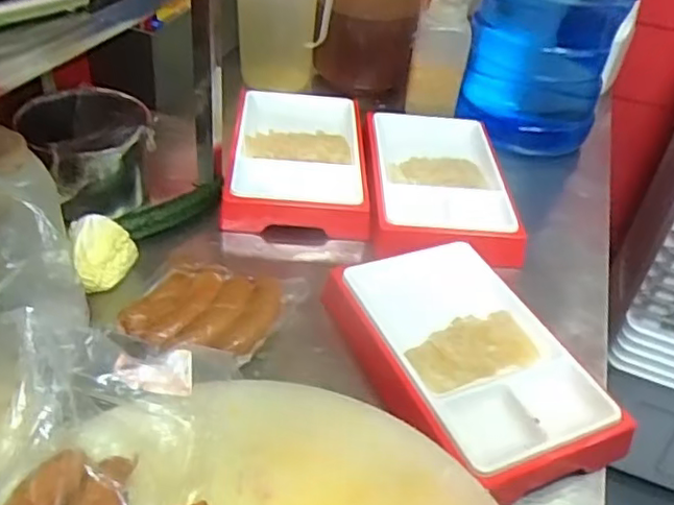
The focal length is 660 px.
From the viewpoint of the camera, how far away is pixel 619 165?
1279mm

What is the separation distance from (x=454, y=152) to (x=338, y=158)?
195 millimetres

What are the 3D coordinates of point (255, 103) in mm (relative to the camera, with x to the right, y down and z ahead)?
(-113, -205, 917)

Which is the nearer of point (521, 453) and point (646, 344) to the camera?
point (521, 453)

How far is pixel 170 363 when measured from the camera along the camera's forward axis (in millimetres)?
535

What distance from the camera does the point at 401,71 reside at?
40.75 inches

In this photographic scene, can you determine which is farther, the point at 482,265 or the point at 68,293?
the point at 482,265

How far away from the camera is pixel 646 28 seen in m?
1.11

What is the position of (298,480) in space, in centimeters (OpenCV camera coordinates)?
(-2.9, 17.5, 50.9)

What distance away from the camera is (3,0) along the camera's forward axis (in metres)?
0.47

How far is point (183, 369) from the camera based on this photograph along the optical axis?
1.768 feet

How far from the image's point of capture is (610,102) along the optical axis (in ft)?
3.98

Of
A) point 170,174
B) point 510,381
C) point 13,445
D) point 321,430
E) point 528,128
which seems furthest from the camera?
point 528,128

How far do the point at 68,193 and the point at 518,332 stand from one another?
500mm

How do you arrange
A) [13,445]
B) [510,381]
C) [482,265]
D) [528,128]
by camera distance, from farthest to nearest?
[528,128] → [482,265] → [510,381] → [13,445]

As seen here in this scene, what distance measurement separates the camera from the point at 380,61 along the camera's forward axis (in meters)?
1.01

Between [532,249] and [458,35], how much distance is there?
0.32m

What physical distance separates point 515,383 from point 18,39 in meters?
0.52

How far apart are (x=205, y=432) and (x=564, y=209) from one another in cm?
65.6

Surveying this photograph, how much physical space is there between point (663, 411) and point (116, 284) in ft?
3.51

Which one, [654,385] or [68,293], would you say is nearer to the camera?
[68,293]

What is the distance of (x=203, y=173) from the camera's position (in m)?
0.85

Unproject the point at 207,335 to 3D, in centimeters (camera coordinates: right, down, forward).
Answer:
(-12.5, 8.0, 64.0)
